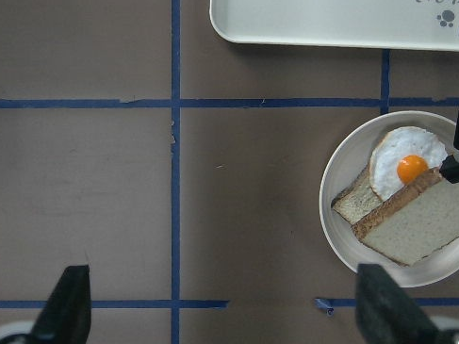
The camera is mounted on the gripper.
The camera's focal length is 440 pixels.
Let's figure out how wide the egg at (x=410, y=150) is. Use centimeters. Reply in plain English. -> The width across the egg at (x=410, y=150) works out to 5.5 centimeters.
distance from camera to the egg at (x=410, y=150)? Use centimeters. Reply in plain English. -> The depth of the egg at (x=410, y=150) is 48.3 centimeters.
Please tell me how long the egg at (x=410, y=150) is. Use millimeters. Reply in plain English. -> Based on the photo, the length of the egg at (x=410, y=150) is estimated at 85 millimeters.
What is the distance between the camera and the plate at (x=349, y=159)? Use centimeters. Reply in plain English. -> The plate at (x=349, y=159) sits 49.9 centimeters from the camera.
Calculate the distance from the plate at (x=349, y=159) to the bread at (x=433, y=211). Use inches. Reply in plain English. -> Taking depth into account, the plate at (x=349, y=159) and the bread at (x=433, y=211) are 4.0 inches apart.
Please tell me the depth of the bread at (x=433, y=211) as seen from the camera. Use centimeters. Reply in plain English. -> The distance from the camera to the bread at (x=433, y=211) is 47.2 centimeters.
